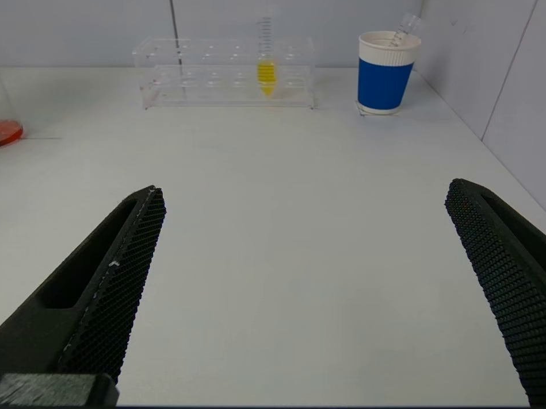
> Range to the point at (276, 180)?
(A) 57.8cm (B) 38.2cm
B
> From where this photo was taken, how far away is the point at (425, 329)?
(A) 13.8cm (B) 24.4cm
B
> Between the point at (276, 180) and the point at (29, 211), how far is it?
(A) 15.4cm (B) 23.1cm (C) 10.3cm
B
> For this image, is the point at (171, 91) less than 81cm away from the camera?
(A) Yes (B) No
A
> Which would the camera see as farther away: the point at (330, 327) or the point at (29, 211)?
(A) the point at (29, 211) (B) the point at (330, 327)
A
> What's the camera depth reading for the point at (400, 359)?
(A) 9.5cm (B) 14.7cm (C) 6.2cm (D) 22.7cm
D
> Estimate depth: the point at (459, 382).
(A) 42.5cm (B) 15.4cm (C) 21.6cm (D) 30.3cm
C
